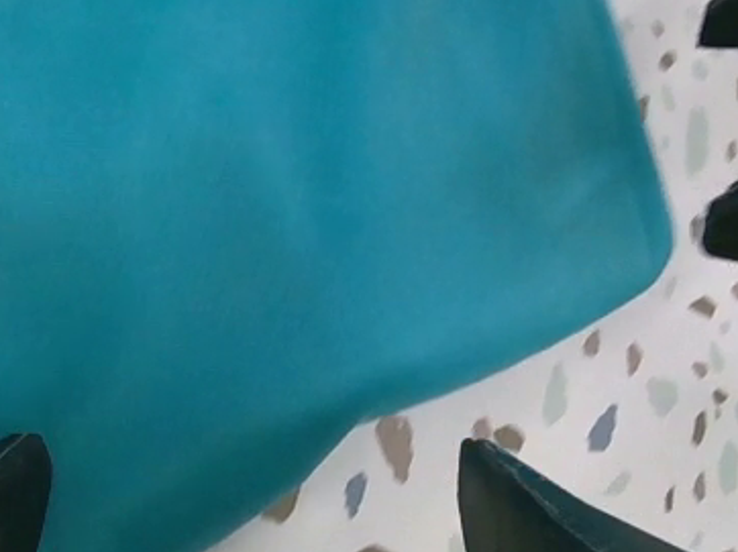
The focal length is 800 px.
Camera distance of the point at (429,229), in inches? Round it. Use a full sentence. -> Looking through the camera, the point at (429,229) is about 8 inches away.
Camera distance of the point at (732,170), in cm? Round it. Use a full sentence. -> The depth of the point at (732,170) is 34 centimetres.
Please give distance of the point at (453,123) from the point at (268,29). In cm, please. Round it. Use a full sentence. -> Measured point to point, the point at (453,123) and the point at (268,29) are 6 centimetres apart.
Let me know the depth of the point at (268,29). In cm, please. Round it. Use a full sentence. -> The camera sees the point at (268,29) at a depth of 18 centimetres.
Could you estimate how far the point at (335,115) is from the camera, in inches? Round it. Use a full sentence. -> Seen from the camera, the point at (335,115) lies at a depth of 8 inches.
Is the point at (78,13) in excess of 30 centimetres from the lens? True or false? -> False
